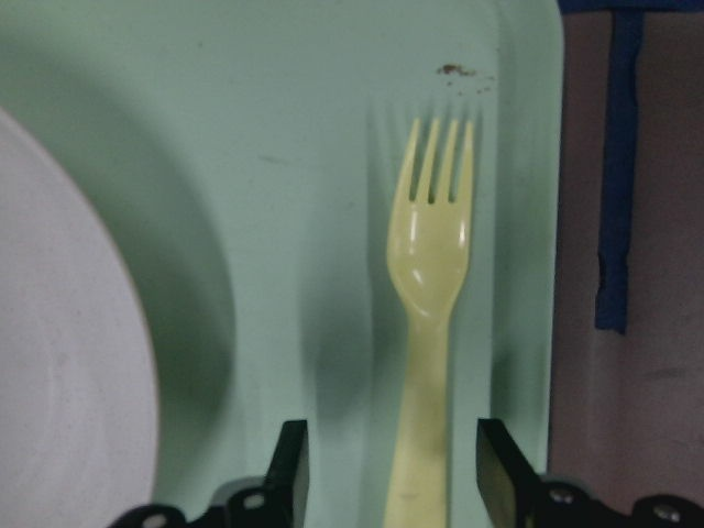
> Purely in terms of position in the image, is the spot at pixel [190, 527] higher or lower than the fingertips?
lower
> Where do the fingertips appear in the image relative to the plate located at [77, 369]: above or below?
below
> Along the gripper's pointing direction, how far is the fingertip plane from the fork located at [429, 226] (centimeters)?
~0.7 cm
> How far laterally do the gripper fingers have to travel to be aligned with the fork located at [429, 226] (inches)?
0.5 in right
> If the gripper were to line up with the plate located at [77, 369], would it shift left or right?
left
